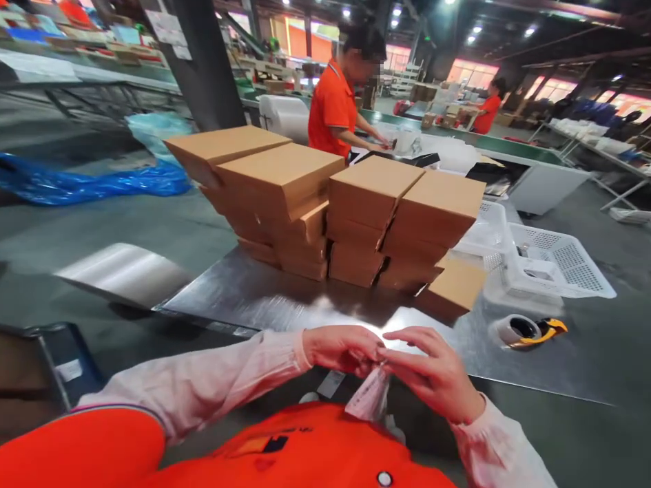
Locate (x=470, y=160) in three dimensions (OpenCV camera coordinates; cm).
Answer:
(105.0, -81.9, 141.1)

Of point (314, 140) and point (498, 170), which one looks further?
point (314, 140)

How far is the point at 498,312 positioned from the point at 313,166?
767mm

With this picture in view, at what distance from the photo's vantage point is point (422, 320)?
59.9cm

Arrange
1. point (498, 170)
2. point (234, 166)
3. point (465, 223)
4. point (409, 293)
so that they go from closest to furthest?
1. point (465, 223)
2. point (234, 166)
3. point (409, 293)
4. point (498, 170)

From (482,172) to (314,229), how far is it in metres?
0.933

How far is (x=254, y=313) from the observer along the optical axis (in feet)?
2.187

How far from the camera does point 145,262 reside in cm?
130.9

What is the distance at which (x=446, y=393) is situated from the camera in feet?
0.656

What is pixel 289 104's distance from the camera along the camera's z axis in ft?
5.697

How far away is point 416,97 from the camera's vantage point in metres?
5.553

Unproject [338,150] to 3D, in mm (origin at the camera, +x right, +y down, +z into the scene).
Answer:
(85, -775, 1390)

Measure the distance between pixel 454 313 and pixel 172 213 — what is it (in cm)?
236.5

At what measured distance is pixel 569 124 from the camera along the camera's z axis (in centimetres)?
331.8

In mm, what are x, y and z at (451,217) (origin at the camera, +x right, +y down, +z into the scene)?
(215, -61, 338)

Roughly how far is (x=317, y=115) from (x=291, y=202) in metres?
1.093

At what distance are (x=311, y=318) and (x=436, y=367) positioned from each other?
1.474 feet

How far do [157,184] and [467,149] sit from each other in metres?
2.728

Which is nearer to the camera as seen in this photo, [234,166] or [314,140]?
[234,166]

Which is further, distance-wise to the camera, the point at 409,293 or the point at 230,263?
the point at 230,263

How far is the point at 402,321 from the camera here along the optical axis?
0.606 metres

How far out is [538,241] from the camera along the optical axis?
2.491 ft

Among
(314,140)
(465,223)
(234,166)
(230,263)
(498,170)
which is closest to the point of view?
(465,223)
